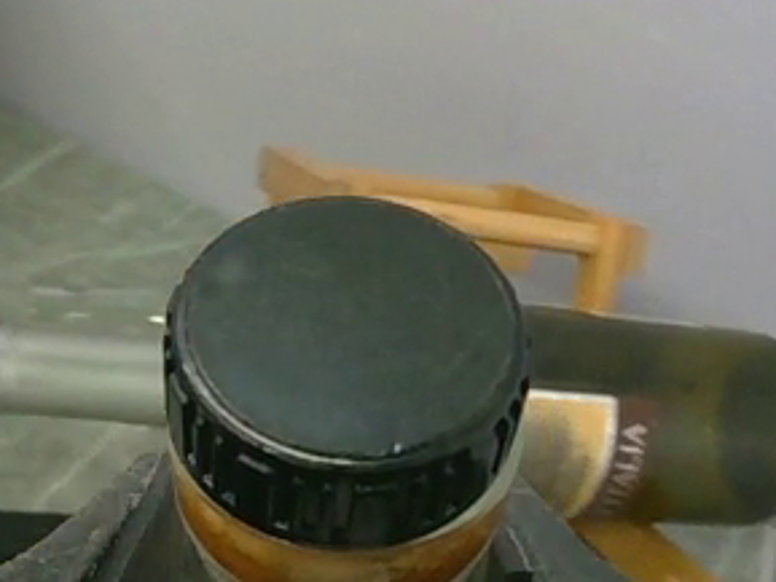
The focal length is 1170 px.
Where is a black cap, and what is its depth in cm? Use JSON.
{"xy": [347, 325], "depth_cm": 9.5}
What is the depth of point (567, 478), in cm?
38.1
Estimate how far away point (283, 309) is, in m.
0.10
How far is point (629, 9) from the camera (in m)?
0.53
